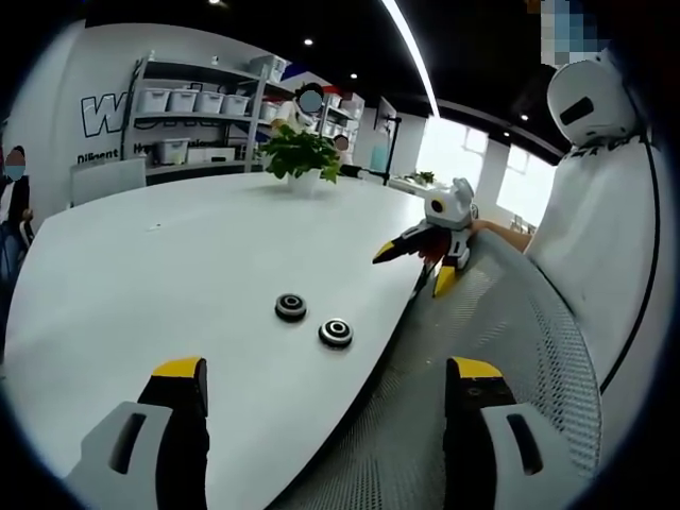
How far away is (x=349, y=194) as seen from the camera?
115.5 cm

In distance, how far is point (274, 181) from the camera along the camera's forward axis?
1.177m

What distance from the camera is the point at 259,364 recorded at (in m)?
0.223

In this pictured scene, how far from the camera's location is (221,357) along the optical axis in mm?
216

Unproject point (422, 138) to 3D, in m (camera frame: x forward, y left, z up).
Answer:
(4.727, -2.162, 2.967)

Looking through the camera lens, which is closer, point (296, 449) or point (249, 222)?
point (296, 449)

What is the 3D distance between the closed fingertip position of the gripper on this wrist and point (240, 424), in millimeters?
139

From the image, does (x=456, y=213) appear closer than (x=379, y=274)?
Yes

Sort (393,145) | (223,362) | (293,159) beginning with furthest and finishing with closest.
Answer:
1. (393,145)
2. (293,159)
3. (223,362)

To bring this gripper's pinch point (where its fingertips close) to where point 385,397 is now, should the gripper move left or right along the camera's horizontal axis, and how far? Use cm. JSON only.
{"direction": "right", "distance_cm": 5.3}

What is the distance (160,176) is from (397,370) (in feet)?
8.785

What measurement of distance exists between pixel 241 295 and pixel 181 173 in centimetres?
251.0

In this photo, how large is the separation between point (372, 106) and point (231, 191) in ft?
18.350

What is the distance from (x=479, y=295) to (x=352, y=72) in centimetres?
510.0

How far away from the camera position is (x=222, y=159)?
85.21 inches

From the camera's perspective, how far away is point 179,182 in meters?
0.922

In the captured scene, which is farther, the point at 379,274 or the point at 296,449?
the point at 379,274

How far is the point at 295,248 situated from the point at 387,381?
0.342 metres

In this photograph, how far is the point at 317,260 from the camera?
0.464m

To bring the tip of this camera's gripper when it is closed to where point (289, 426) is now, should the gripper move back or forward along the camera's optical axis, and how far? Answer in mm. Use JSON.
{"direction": "forward", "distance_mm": 50}

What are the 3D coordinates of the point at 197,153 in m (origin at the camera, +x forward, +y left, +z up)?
(1.947, 1.523, 1.154)

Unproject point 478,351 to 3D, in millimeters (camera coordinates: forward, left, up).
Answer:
(158, -128, -83)

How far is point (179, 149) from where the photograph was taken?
1682 millimetres

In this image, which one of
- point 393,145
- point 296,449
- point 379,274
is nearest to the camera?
point 296,449

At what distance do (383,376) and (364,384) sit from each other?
0.034m

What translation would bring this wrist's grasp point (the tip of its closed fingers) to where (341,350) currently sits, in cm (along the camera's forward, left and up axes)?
(15.3, -0.5, -5.8)

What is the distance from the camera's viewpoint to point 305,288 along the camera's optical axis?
0.372 meters
